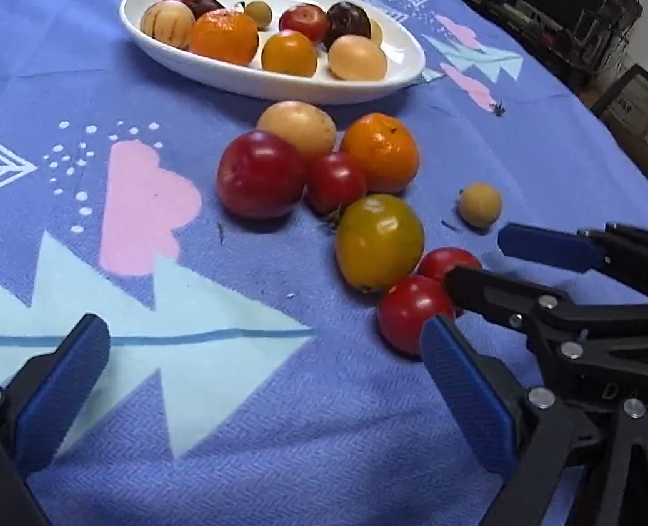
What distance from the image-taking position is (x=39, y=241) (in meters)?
0.13

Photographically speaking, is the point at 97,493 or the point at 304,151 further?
the point at 304,151

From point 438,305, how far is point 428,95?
9.05 inches

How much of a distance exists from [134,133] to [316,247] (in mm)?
122

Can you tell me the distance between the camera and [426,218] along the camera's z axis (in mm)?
212

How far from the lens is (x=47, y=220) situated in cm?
14.0

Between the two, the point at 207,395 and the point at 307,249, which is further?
the point at 307,249

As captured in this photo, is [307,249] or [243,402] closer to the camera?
[243,402]

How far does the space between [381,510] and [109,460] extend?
94mm

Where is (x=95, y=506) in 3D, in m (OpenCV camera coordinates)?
(-0.067, 0.083, 0.089)

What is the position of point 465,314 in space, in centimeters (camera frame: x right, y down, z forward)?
(7.0, 2.7, 17.9)

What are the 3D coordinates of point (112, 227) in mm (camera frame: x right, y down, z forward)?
(-93, -14, 151)

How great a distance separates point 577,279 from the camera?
21.9 cm

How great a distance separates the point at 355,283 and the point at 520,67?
0.44 m

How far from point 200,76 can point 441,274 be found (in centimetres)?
17.1

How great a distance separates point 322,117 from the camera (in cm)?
18.5

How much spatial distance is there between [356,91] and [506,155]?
15.0 centimetres

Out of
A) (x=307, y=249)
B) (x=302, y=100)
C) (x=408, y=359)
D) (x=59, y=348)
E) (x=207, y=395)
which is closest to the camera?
(x=59, y=348)

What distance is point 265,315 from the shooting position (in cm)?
15.0

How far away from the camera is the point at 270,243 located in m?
0.17

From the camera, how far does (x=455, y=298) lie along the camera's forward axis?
5.96 inches

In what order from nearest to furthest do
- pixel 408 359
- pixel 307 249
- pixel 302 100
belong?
pixel 408 359 < pixel 307 249 < pixel 302 100

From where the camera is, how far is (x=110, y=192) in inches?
6.36
